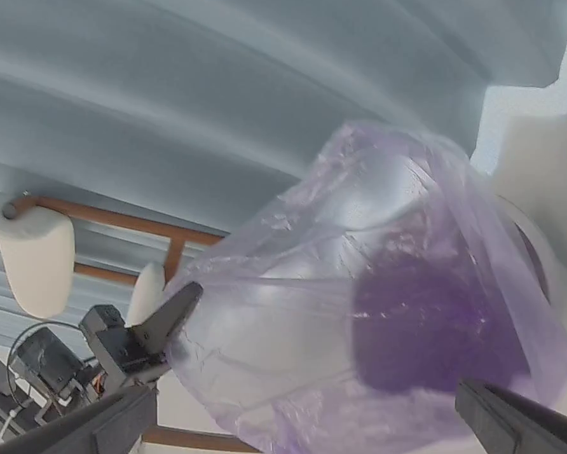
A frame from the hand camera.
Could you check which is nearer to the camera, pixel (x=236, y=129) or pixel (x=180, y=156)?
pixel (x=236, y=129)
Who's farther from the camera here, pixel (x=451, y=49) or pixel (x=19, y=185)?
pixel (x=19, y=185)
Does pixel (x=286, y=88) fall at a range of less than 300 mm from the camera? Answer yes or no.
no
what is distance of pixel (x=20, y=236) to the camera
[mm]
~448 mm
